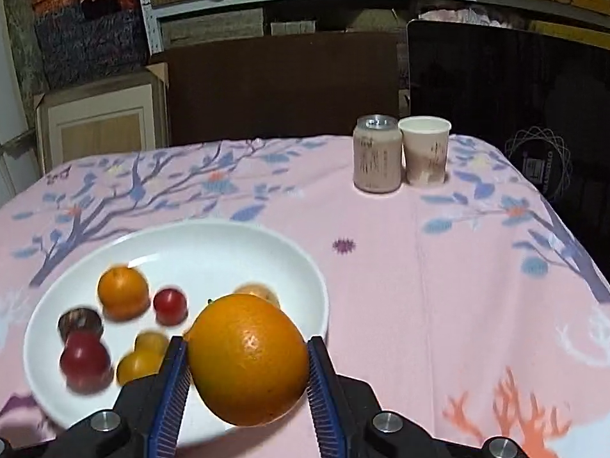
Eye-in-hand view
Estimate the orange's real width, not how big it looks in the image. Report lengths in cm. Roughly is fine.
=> 4 centimeters
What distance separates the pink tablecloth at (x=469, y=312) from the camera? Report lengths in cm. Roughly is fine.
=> 30 centimeters
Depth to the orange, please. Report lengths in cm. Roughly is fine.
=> 11 centimeters
